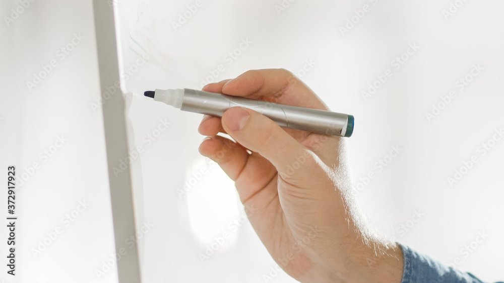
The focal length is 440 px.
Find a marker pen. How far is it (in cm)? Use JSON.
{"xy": [260, 106], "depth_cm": 25.6}
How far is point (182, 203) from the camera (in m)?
0.285
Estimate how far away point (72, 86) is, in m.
0.234
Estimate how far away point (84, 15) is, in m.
0.244
